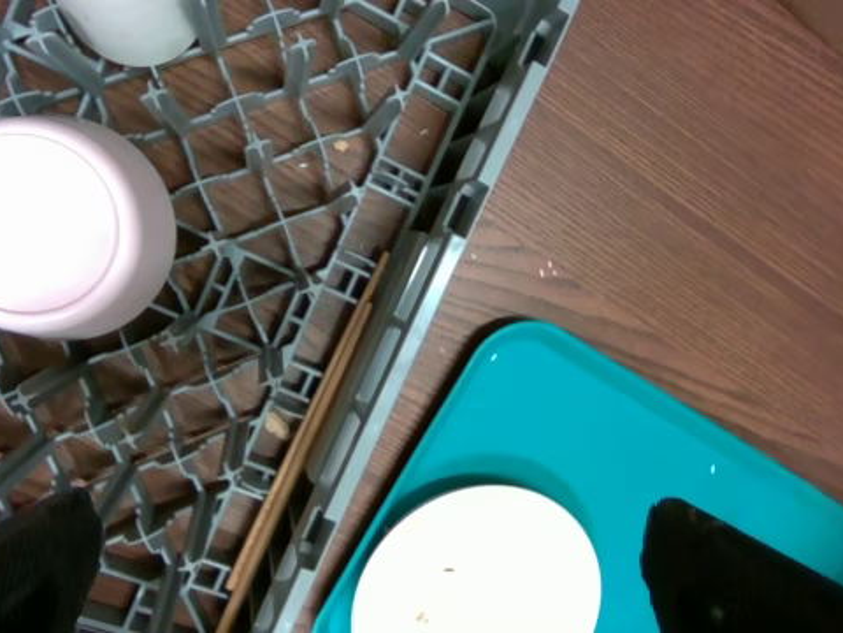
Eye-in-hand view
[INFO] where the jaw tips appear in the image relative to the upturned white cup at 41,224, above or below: below
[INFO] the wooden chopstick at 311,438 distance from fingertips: 29 cm
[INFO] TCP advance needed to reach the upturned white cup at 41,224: 18 cm
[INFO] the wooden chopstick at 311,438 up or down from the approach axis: down
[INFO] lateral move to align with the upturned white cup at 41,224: left by 15 cm
